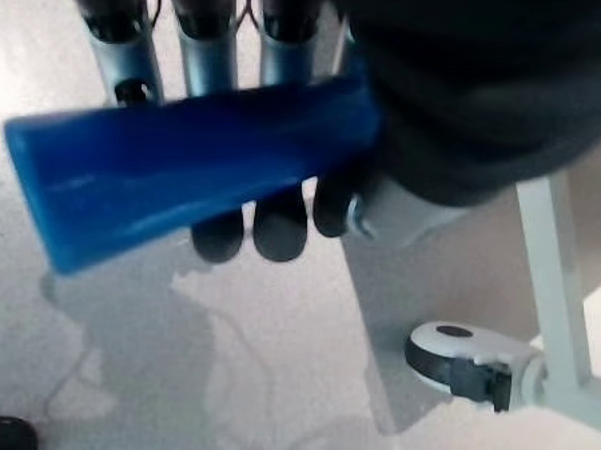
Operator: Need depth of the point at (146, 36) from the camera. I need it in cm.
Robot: Roughly 11 centimeters.
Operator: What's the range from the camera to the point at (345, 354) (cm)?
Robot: Roughly 55 centimeters.
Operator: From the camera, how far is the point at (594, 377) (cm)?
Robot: Roughly 47 centimeters.
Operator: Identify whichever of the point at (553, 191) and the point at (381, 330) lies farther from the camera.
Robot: The point at (381, 330).
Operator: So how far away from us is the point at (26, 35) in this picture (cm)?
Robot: Roughly 39 centimeters.
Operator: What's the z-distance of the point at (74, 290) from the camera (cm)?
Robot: Roughly 39 centimeters.
